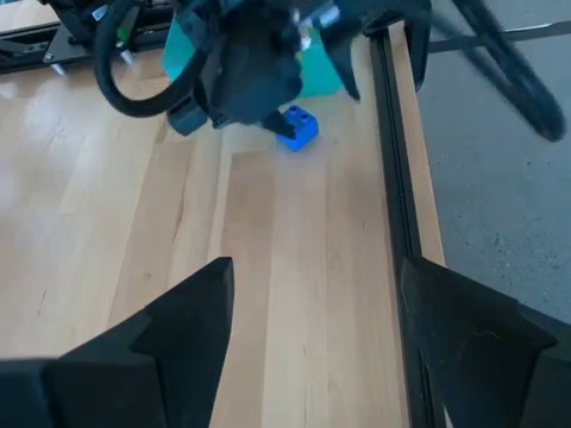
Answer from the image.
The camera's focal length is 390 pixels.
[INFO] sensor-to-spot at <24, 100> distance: 0.517 m
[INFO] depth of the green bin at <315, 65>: 0.370 m
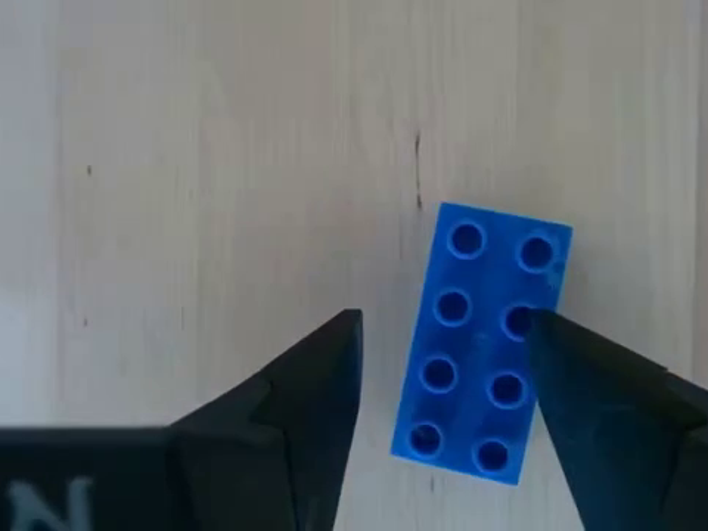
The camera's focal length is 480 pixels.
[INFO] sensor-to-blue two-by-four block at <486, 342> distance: 0.107 m
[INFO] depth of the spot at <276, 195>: 0.140 m
